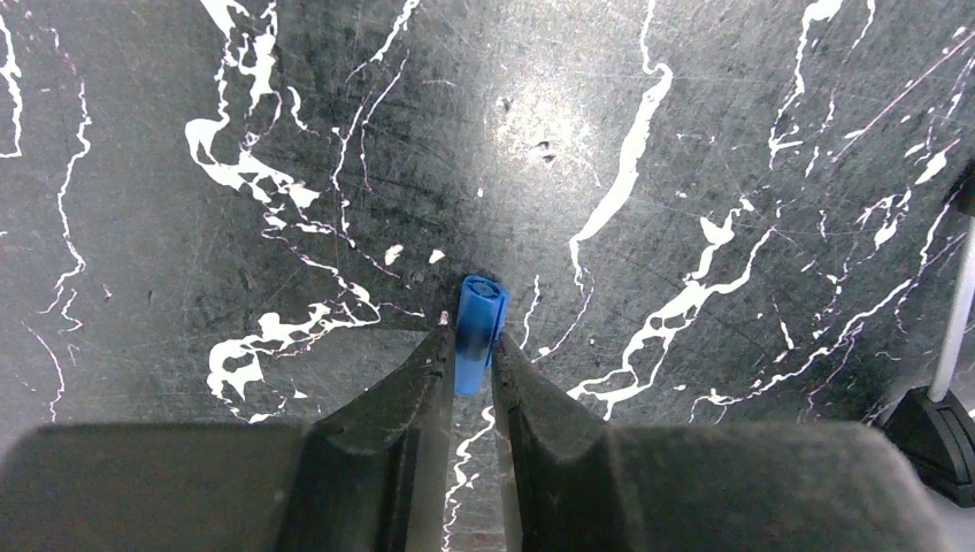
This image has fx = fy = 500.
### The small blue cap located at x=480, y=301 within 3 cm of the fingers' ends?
yes

